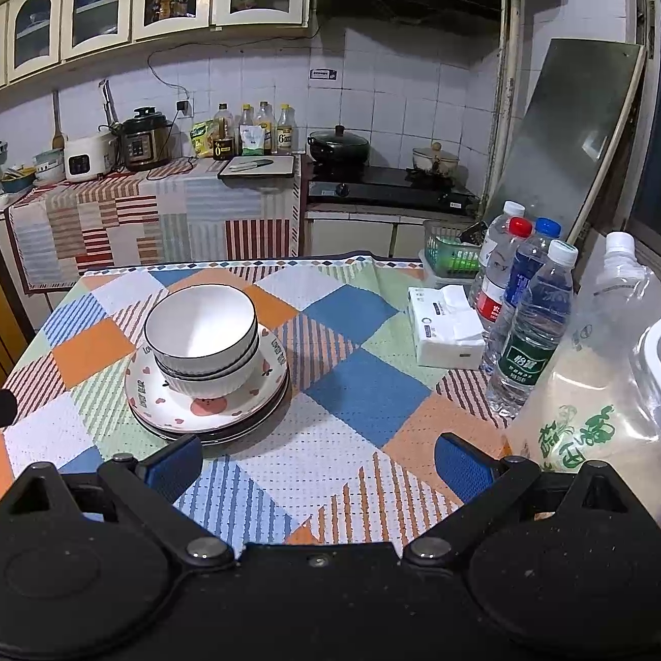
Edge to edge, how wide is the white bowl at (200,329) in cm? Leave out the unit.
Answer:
10.9
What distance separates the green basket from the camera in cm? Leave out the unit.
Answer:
58.3
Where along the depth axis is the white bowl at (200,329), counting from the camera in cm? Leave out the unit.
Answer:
37.5
